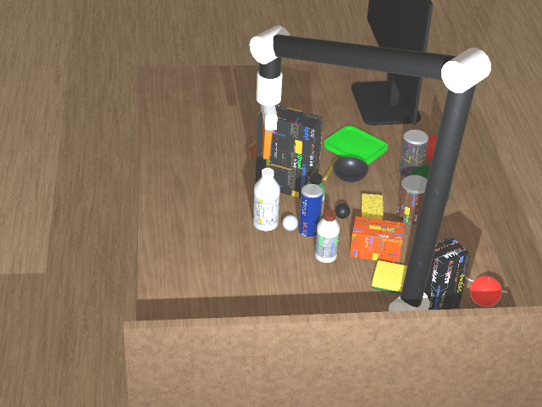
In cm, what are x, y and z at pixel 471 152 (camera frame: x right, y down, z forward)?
(78.3, -20.0, 420.3)

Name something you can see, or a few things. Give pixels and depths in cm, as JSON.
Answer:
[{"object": "box", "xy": [291, 149], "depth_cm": 272.0}, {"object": "bottle", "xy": [327, 237], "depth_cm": 256.0}]

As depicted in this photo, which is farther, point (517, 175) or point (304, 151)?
point (517, 175)

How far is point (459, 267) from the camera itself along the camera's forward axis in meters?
2.345

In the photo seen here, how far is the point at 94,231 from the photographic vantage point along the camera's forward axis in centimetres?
374.7

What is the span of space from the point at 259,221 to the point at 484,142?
182.9 cm

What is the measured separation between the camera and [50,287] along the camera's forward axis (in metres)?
3.515

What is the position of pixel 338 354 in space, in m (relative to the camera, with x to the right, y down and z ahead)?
(0.132, 0.295, 2.109)

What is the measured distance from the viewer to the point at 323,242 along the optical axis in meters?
2.573

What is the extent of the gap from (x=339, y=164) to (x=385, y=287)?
483 millimetres

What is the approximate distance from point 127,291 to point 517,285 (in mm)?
1299

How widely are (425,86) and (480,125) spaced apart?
1.157m

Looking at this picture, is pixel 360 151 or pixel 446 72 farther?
pixel 360 151

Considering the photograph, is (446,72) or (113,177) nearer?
(446,72)

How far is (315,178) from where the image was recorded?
2.662 m

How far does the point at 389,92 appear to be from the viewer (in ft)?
10.305

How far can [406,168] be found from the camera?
286.5cm

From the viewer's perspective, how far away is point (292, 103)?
3153mm
